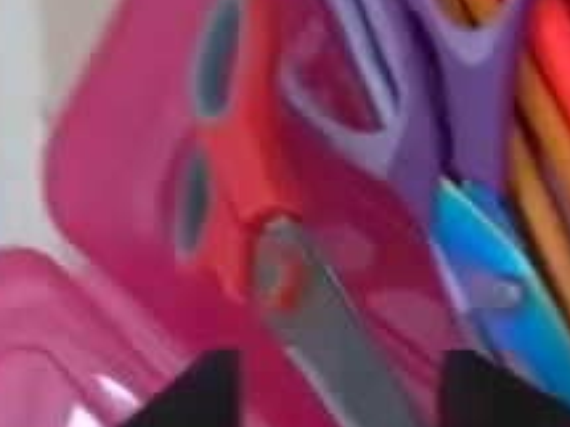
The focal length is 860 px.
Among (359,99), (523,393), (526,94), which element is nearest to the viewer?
(523,393)

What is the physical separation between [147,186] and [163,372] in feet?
0.216

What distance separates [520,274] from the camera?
0.189 m

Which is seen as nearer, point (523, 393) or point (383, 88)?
point (523, 393)

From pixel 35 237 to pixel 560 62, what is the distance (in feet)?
0.597

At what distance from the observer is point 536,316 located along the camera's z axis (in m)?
0.187

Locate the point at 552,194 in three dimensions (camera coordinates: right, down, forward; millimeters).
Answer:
(60, -4, 194)

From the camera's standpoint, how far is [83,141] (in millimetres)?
241

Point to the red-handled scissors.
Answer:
(218, 155)

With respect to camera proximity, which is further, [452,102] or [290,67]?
[290,67]

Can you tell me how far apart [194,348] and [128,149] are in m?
0.067

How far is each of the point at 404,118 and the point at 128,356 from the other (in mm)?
90

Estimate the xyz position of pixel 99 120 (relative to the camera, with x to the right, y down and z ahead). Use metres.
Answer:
(-0.052, -0.026, 0.242)

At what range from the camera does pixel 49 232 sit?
290 mm

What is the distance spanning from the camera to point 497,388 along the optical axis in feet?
0.300

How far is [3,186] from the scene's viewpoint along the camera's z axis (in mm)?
305

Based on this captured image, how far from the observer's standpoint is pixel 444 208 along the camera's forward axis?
19.8 cm

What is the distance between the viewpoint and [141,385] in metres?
0.213
